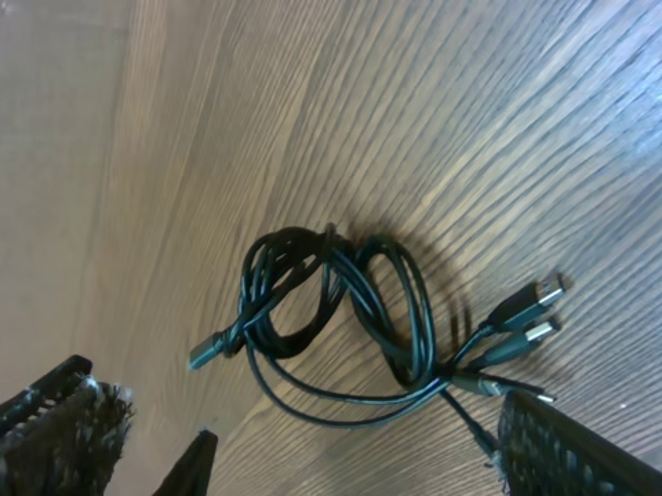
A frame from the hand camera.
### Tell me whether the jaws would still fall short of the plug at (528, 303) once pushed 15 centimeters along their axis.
no

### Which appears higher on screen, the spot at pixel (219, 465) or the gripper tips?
the gripper tips

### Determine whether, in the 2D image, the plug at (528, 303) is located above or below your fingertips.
above

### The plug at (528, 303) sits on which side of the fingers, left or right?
right

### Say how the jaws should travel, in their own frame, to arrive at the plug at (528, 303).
right: 10.6 centimeters, then down: 4.9 centimeters, then forward: 12.2 centimeters

